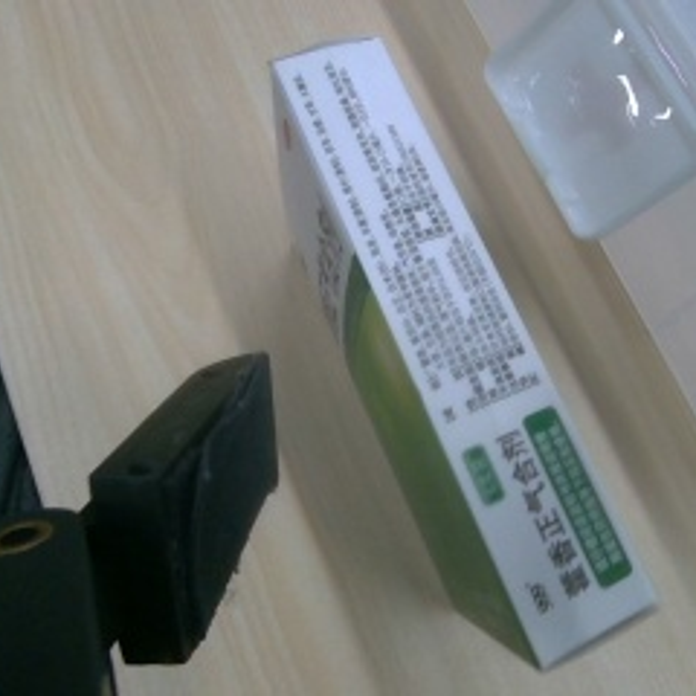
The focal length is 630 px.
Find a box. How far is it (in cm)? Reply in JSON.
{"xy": [537, 561], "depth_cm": 12.0}
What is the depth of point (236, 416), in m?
0.083
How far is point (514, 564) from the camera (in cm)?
11.9
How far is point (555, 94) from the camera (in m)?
0.190
